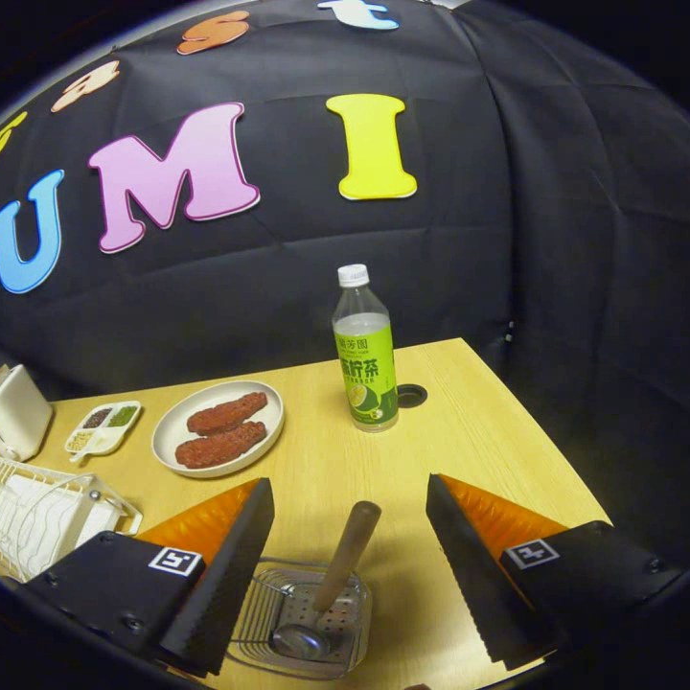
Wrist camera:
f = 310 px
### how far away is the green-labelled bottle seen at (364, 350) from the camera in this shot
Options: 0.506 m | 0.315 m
0.315 m

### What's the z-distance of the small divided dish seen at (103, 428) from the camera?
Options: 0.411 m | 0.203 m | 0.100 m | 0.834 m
0.411 m

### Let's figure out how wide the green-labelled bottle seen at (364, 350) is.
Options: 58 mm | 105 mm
58 mm

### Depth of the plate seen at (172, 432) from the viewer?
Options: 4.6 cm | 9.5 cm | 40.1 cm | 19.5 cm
40.1 cm

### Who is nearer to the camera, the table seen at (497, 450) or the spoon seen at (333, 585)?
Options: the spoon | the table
the spoon

